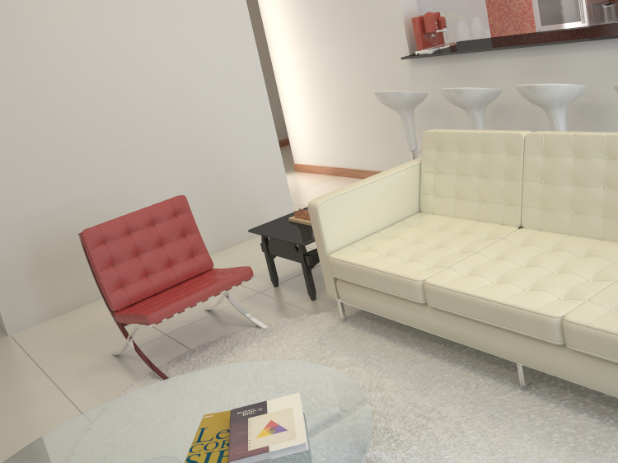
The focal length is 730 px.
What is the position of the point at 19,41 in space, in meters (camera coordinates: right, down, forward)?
(-2.01, -1.32, 5.05)

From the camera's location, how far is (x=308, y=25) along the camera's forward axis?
24.1ft

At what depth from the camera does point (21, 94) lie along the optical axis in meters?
5.11

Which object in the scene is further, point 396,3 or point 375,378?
point 396,3

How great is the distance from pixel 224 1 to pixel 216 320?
2.69m

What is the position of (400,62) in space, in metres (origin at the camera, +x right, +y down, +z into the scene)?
(0.81, -1.51, 6.41)

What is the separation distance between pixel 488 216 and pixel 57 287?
126 inches

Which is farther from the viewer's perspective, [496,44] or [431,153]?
[496,44]

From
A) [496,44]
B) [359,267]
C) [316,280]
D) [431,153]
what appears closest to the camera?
[359,267]

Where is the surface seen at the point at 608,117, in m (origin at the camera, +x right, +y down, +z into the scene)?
(2.05, -0.78, 4.88)

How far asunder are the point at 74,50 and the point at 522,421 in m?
4.01

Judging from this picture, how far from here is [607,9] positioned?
7499 mm

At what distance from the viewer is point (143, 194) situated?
5.70m

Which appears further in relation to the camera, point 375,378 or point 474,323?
point 375,378

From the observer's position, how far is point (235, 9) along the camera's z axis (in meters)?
5.91

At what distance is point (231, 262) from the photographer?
579 centimetres

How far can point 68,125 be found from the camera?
532cm

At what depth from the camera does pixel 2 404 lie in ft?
13.9

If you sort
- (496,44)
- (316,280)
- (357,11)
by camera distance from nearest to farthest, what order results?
(316,280), (496,44), (357,11)

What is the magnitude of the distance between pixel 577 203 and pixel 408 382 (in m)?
1.18

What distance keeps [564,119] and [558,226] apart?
1.46m

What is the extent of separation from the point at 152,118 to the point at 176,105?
227 millimetres

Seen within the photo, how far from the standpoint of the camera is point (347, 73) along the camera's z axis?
7.10 metres
